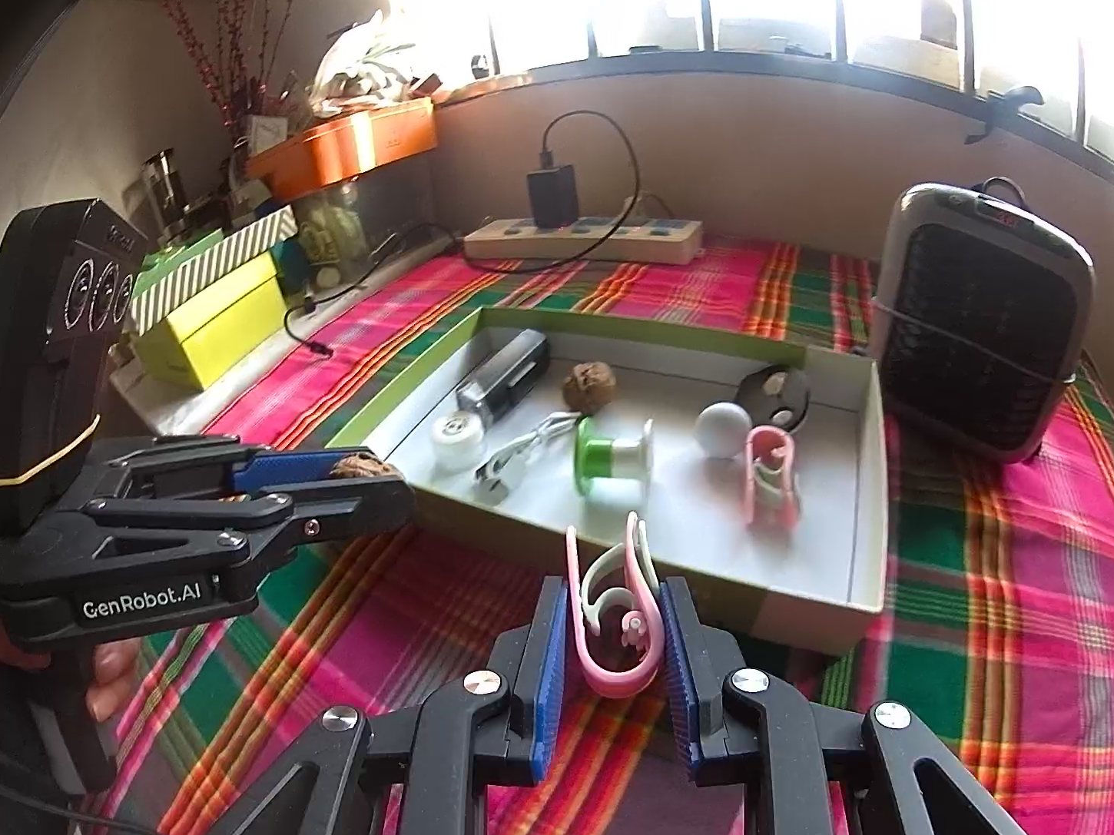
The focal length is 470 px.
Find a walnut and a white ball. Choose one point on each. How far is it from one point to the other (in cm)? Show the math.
Walnut: pixel (358, 466), depth ≈ 14.4 cm
White ball: pixel (721, 426), depth ≈ 20.6 cm
Gap across the image ≈ 13.6 cm
Depth gap = 20.6 − 14.4 = 6.2 cm
Total distance = √(gap across the image² + depth gap²) = √(13.6² + 6.2²) = 14.9 cm
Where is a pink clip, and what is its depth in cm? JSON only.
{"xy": [617, 621], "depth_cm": 11.5}
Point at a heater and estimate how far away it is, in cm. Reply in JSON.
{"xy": [980, 317], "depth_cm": 16.1}
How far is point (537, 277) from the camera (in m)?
0.413
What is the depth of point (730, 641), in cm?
9.2
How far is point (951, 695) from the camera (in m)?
0.125
